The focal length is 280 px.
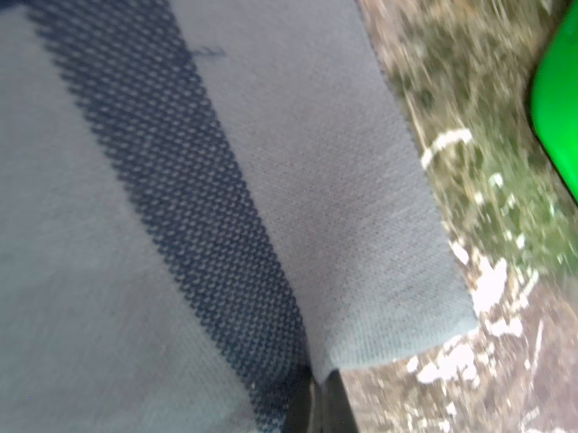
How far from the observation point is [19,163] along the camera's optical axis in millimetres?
82

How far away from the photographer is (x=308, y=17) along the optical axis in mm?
107

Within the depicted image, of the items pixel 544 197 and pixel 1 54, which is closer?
pixel 1 54

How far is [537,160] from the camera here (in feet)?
0.605

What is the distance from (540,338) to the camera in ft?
0.786

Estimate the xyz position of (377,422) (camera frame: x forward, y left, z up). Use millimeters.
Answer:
(175, -58, -127)

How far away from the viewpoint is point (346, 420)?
67 mm

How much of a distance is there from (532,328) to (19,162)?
347mm

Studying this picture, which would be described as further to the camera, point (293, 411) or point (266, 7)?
point (266, 7)

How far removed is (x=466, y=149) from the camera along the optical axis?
0.158 metres

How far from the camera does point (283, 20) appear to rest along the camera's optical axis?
103 millimetres

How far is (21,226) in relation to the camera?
0.273 ft

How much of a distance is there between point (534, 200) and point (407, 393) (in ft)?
0.542

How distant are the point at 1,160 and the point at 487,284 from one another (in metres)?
0.254

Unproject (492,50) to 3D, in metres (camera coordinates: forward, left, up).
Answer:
(0.151, -0.118, 0.090)

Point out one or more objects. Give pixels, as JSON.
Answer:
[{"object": "scarf", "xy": [318, 190]}]

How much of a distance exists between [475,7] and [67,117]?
0.187 m

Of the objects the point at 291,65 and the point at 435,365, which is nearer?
the point at 291,65
